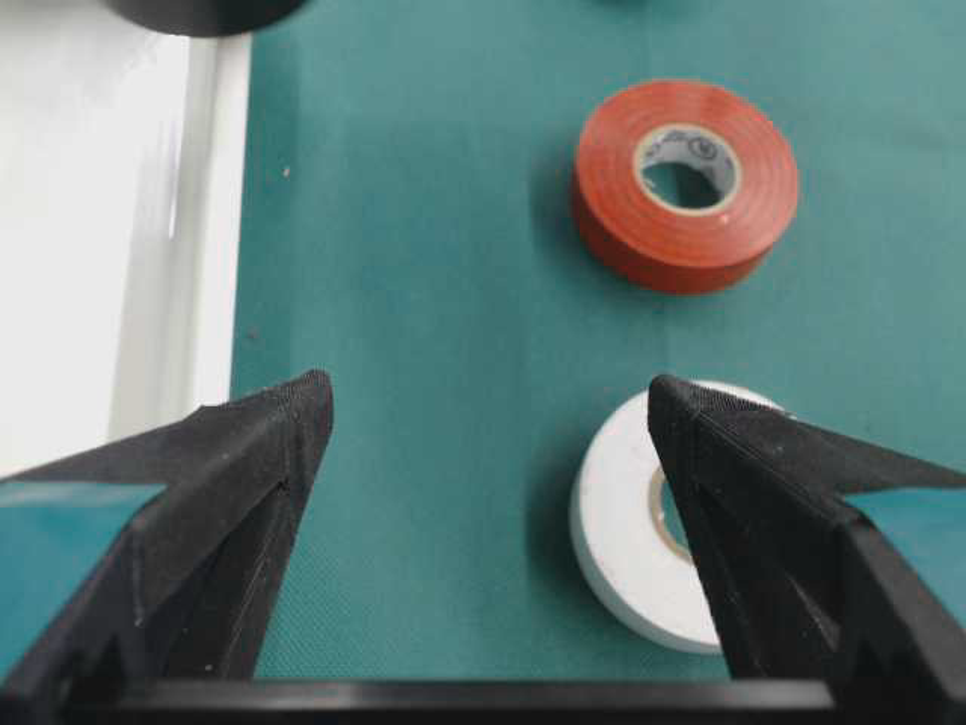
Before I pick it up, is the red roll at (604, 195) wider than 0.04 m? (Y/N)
Y.
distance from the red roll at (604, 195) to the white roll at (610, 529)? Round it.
About 0.11 m apart.
